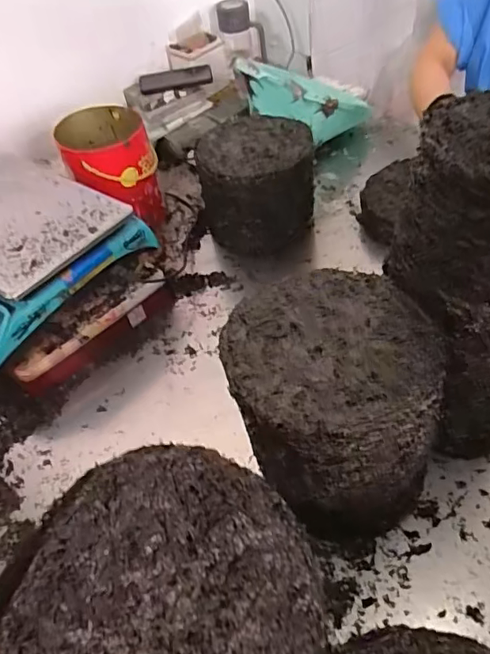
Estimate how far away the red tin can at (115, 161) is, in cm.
98.1
